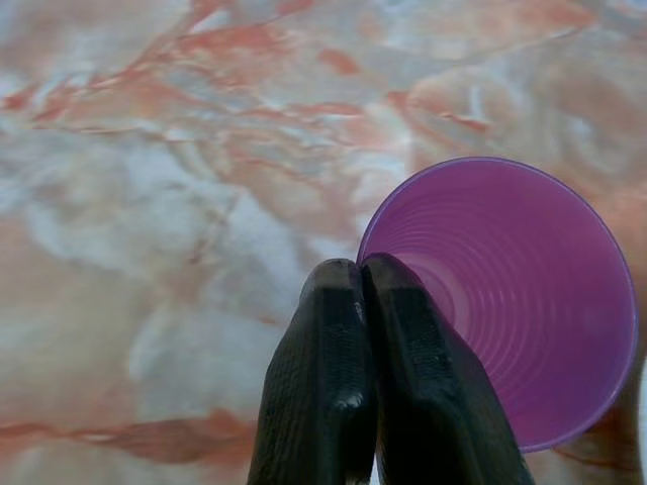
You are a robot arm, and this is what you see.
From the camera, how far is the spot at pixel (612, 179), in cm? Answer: 25.9 cm
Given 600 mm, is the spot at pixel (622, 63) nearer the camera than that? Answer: yes
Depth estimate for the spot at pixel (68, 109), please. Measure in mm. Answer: 222 mm
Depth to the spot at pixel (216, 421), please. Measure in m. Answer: 0.169 m
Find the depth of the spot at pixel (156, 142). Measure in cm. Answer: 22.0 cm
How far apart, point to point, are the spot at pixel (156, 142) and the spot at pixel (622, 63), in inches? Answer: 13.3 in
